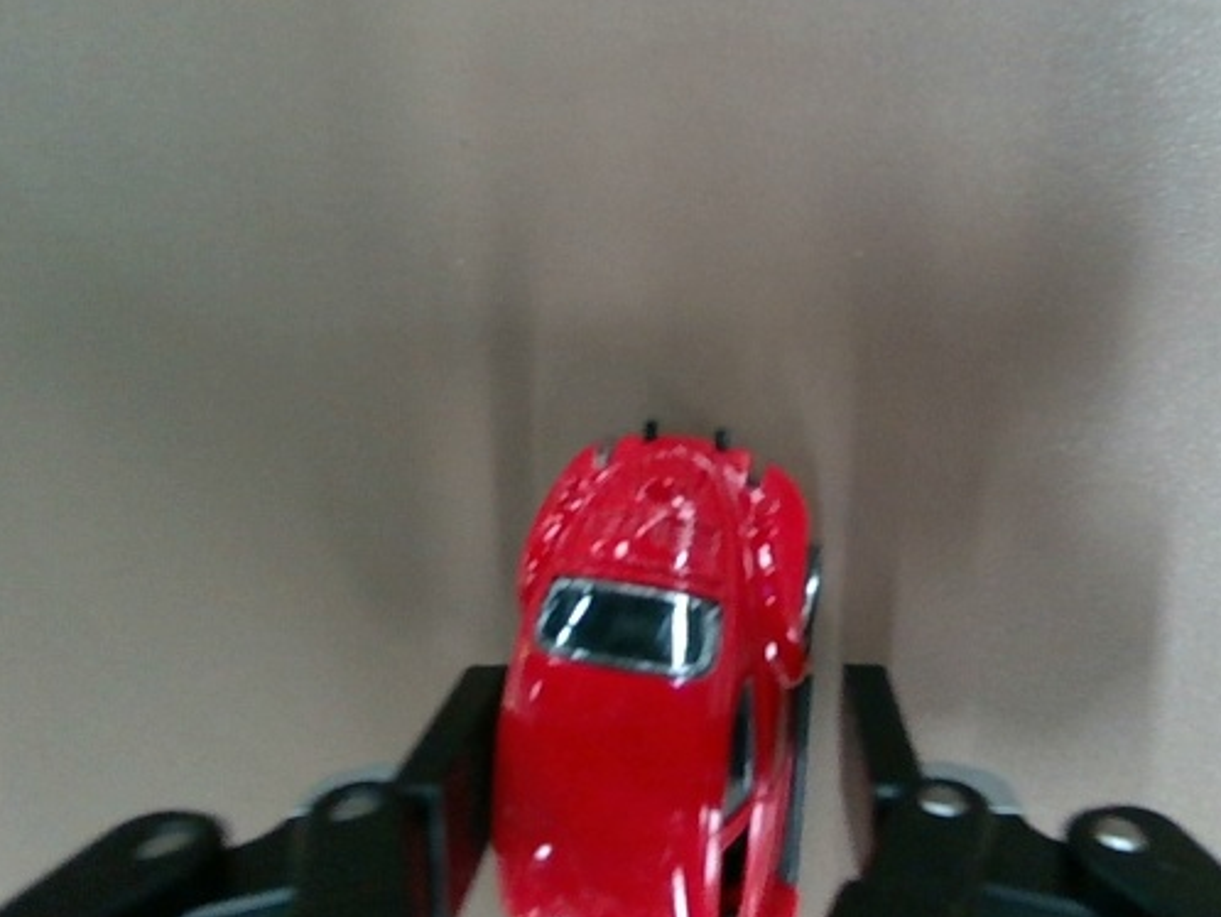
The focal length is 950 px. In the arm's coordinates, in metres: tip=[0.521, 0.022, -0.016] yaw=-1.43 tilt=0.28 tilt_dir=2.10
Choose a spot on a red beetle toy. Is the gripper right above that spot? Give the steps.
Red beetle toy: at (653, 663)
Where the gripper would land: (673, 710)
Gap right in the image ~ 0.009 m, ignoring height (the point only appears left of the landing spot because of the viewpoint)
Gap up in the image ~ 0.027 m
Image right, in the arm's axes = (cos(yaw), sin(yaw)) = (cos(-1.43), sin(-1.43)) = (0.140, -0.990)
Image up, in the arm's axes = (-sin(yaw), cos(yaw)) = (0.990, 0.140)
Move = gap right * image right + gap up * image up = 0.009 * (0.140, -0.990) + 0.027 * (0.990, 0.140) = (0.028, -0.005) m
Goal = tip + move = (0.521, 0.022) + (0.028, -0.005) = (0.549, 0.017) m
Length of the move = sqrt(0.028**2 + (-0.005)**2) = 0.028 m
Lined up (within 0.02 m)? 0.028 >= 0.02, so no
